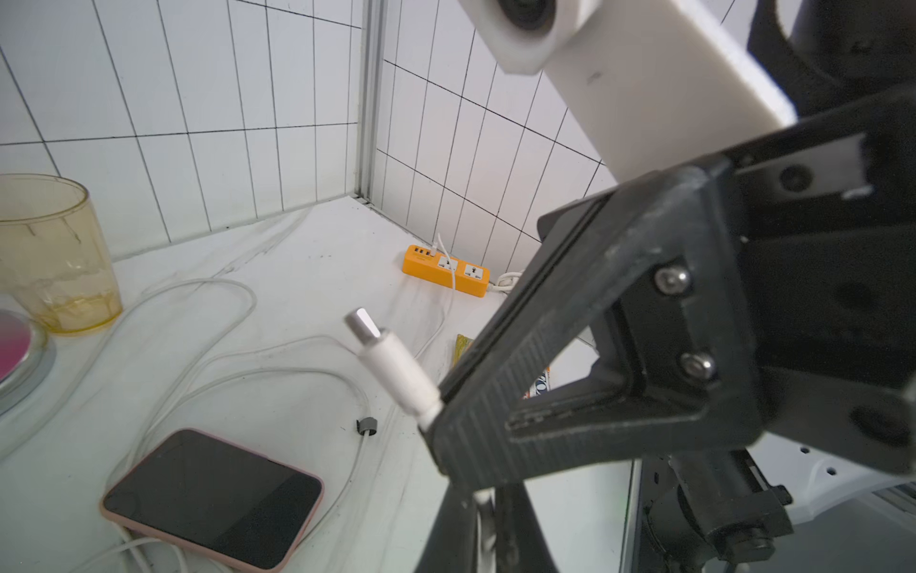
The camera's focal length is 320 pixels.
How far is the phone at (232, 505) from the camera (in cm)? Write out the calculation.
Actual size ≈ 14.6 cm
Edges: (133, 468), (303, 533)
Size in pixels = √((303 - 133)² + (533 - 468)²) = 182 px
Depth = focal length · actual size / size in pixels = 320 · 14.6 / 182 = 25.7 cm
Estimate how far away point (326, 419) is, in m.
0.345
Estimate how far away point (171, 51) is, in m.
0.402
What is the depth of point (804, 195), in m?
0.062
